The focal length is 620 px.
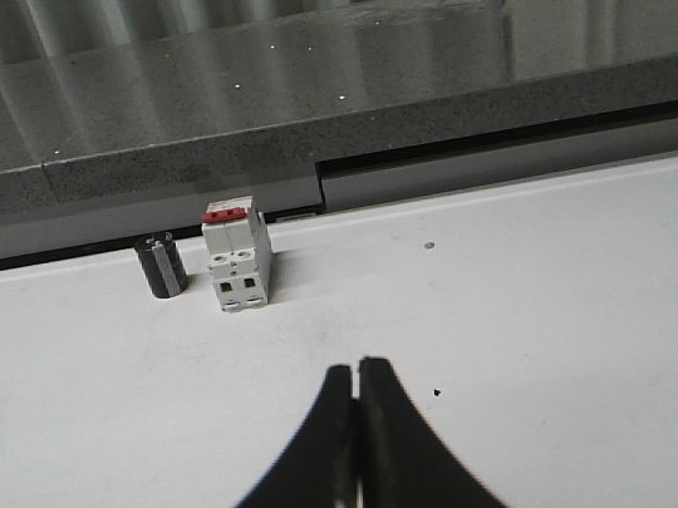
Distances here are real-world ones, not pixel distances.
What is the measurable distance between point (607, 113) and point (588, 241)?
0.517ft

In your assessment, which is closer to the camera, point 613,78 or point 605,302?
point 605,302

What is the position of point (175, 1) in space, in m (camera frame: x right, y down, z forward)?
(-0.283, -0.437, 1.075)

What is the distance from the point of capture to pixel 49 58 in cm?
106.3

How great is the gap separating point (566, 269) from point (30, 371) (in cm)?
39.0

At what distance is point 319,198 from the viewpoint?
584 mm

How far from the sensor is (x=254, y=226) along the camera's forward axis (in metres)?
0.46

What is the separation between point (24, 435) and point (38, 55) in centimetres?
93.8

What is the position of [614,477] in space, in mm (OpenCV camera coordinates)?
(130, 105, 293)

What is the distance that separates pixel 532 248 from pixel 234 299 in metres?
0.23

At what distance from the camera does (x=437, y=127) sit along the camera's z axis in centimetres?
52.7

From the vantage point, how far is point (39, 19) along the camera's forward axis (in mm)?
1065

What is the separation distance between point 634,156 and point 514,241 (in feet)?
0.59

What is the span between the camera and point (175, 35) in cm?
105.8

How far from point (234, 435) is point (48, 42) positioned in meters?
0.97

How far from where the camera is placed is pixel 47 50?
109.1cm

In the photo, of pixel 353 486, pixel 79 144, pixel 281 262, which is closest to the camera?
pixel 353 486

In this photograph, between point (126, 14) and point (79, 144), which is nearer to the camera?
point (79, 144)

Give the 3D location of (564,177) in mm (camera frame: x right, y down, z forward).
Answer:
(207, -70, 565)

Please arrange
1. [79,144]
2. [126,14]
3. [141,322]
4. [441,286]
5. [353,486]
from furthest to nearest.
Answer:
[126,14] > [79,144] > [141,322] > [441,286] > [353,486]

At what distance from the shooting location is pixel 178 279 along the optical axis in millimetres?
502

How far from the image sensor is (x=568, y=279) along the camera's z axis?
43.2cm

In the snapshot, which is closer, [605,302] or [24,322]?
[605,302]
